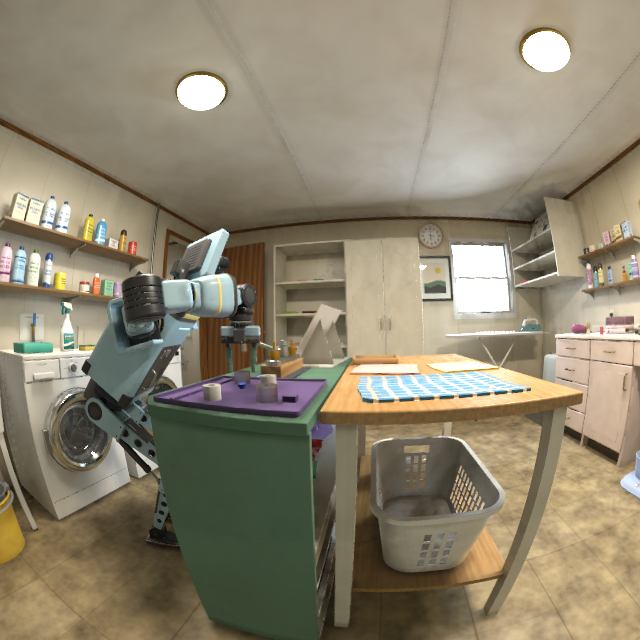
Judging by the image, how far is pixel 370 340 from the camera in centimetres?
269.8

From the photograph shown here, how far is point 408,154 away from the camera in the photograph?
1.831m

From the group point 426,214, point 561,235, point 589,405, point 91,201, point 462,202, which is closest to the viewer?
point 589,405

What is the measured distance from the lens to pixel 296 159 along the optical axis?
1942 mm

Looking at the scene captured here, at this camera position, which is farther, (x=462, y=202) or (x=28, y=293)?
(x=462, y=202)

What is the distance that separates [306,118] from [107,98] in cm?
124.0

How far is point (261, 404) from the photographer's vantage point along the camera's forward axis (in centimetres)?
55.7

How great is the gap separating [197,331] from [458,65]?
148.62 inches

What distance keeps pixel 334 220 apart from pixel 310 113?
182.6 cm

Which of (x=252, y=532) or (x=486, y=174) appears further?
(x=486, y=174)

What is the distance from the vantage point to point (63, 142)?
1.109 meters

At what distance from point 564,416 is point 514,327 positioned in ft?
9.599

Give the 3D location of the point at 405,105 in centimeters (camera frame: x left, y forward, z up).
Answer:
(-50.7, 129.6, 127.3)

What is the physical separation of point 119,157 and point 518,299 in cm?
420.2

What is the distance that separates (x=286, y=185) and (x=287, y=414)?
2.351 m

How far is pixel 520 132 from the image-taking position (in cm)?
130.2

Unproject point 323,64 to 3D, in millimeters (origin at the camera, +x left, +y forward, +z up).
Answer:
(-17, 1011, 1274)

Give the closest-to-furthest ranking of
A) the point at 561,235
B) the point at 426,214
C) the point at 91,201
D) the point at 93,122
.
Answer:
the point at 93,122
the point at 91,201
the point at 561,235
the point at 426,214

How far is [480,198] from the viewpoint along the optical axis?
2418mm

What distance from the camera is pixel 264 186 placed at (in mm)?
2354

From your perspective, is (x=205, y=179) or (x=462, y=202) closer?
(x=205, y=179)

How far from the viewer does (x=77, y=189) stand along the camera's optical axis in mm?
1426

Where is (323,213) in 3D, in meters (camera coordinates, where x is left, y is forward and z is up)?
(-0.039, 3.042, 1.198)
